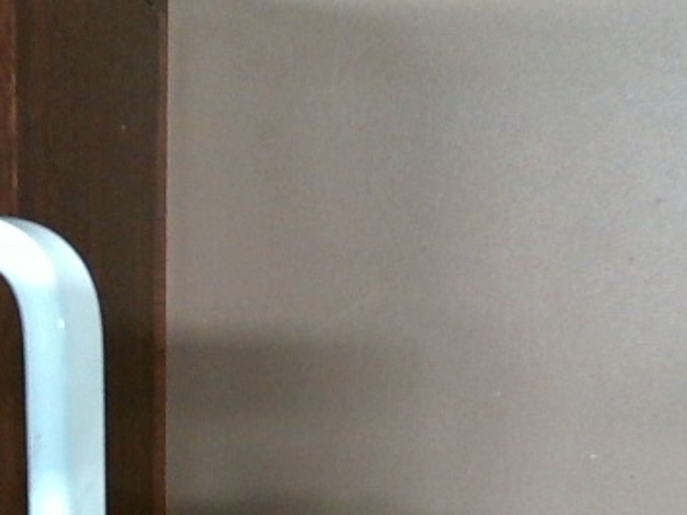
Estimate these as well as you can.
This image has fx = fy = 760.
1. Which is nearer to the camera, would you say: the white bar handle @ (61, 455) or the spot at (557, 297)?
white bar handle @ (61, 455)
2. Does the spot at (71, 73) fall at a range of less than 4 inches from the camera? True or false?
false
3. what depth is the spot at (51, 326) at
Use inches. Digits only.
4.6
4. Range to the spot at (157, 4), in inches? Digits only.
10.6
5. Estimate how far from the lens the spot at (442, 250) is. Use inches. Digits only.
10.3
6. how far away is the spot at (118, 110) from the camera in this shot
Use inches. Digits only.
9.5
7. How far apart, point to point, are the spot at (590, 439) and the white bar handle @ (61, 455), in inches? Digits only.
7.4
8. Please compute the straight-line distance between the spot at (51, 326) and the spot at (442, 250). Use inches. Digits only.
6.5
